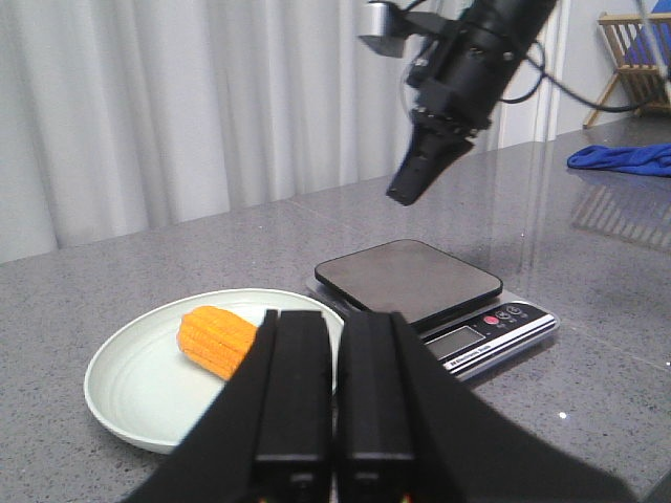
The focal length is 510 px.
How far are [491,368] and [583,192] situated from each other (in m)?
0.54

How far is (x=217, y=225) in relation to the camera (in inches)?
29.90

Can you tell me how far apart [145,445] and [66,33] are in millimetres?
522

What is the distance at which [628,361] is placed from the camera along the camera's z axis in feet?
1.36

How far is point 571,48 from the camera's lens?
3.927 feet

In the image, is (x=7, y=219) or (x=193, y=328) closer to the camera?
(x=193, y=328)

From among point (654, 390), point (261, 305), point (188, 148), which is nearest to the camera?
point (654, 390)

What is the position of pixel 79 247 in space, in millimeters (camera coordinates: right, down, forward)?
(-343, 26, 691)

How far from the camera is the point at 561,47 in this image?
1141 mm

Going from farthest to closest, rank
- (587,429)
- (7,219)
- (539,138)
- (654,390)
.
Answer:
(539,138), (7,219), (654,390), (587,429)

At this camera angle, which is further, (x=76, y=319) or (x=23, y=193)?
(x=23, y=193)

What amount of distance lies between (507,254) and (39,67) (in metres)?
0.61

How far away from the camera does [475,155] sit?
111.7 centimetres

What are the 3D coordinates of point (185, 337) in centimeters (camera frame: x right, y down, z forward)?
(-12.1, 8.8, 41.3)

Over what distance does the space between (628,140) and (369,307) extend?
3.195ft

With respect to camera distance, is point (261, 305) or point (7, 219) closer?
point (261, 305)

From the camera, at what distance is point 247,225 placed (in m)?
0.76

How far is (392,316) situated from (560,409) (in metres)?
0.31

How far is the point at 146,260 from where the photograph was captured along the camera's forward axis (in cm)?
64.5

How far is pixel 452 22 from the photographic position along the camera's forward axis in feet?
1.31

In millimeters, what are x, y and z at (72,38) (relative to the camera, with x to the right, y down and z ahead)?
(-320, -231, 629)

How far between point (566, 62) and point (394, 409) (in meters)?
1.30

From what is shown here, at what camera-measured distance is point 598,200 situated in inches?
31.33
